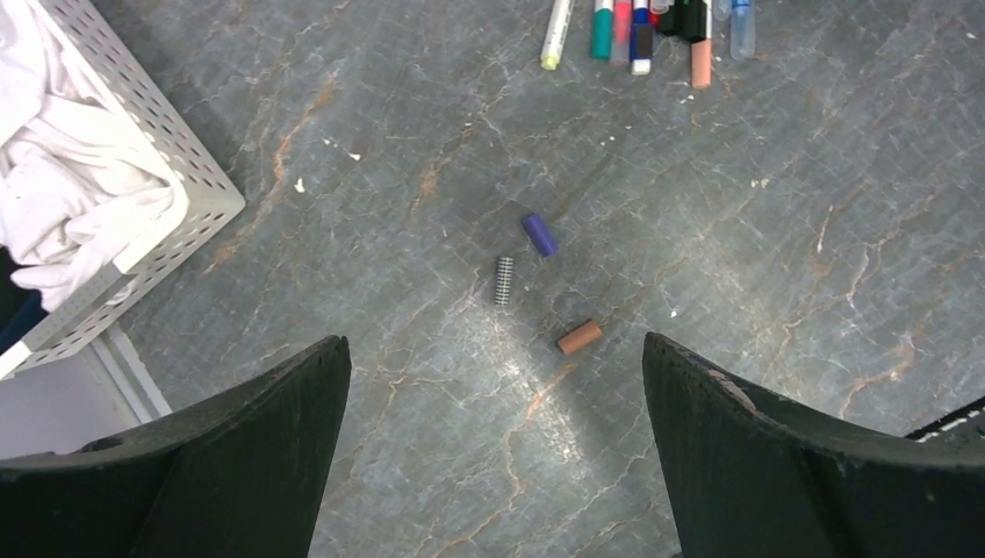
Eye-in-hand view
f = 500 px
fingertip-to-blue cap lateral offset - right 2.7 cm
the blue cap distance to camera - 35.3 cm
